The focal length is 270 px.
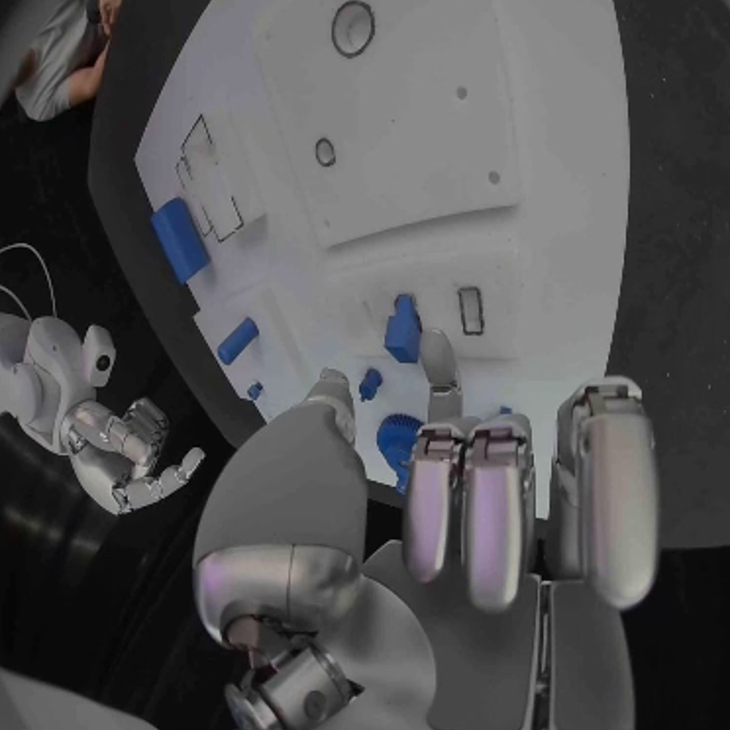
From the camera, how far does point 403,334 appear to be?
13.0 cm

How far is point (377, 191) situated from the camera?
4.58 inches

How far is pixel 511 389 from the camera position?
0.14 meters

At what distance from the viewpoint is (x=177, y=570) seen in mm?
730

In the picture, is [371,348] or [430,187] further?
[371,348]

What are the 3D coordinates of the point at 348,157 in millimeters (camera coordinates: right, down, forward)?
(-10, -79, 114)

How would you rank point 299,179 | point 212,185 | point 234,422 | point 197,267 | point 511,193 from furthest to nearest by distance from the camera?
1. point 234,422
2. point 197,267
3. point 212,185
4. point 299,179
5. point 511,193

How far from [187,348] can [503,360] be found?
0.45 m

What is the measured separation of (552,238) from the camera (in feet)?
0.30

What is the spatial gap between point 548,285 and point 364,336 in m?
0.11

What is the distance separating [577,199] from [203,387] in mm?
543

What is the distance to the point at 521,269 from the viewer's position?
10.5cm

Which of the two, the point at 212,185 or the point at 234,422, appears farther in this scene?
the point at 234,422

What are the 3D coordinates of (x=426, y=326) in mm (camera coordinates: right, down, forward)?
(33, -17, 142)

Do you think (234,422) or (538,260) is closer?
(538,260)

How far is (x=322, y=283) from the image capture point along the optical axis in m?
0.17

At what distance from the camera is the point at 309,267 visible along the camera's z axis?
173mm

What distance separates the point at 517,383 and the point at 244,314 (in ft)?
0.70

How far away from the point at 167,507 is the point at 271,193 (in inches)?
45.77

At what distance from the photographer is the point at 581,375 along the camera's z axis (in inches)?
4.44

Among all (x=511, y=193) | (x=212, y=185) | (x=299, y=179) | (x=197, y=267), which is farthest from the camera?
(x=197, y=267)

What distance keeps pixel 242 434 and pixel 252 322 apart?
32.0cm

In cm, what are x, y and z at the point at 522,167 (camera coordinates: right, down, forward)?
(6.2, -6.6, 8.6)
